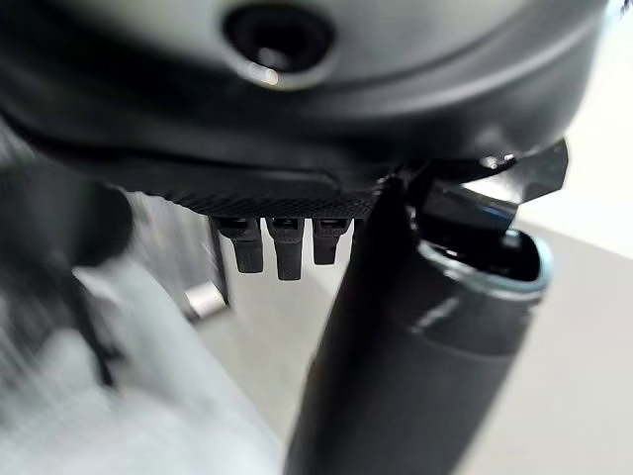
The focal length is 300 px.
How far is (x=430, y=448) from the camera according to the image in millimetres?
78

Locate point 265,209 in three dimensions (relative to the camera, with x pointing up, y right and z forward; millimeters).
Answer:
(11, -19, 86)

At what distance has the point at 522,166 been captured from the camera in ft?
0.205

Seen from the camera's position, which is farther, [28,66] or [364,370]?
[364,370]

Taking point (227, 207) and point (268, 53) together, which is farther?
point (227, 207)

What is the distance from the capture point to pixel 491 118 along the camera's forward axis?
0.175 feet

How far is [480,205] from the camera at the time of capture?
2.47 inches

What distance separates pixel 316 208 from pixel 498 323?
0.168 ft

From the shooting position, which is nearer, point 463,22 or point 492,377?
point 463,22

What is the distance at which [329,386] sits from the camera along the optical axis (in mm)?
82

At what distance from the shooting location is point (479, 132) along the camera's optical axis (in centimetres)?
5.5

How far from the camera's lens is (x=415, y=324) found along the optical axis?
6.5cm

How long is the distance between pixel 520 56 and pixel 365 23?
1.00 inches

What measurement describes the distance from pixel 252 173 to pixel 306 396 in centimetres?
7.1

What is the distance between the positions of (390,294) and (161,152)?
0.179ft

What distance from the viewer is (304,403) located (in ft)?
0.313

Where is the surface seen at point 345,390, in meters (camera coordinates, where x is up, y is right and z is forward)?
(-0.036, 0.004, 0.077)

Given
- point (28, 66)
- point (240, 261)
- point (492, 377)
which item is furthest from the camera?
point (240, 261)

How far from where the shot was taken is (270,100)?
0.170ft

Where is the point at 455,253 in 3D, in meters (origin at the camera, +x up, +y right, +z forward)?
(-0.001, 0.029, 0.069)

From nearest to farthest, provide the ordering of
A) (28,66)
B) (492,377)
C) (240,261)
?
(28,66)
(492,377)
(240,261)

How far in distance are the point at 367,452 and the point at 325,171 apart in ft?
0.242
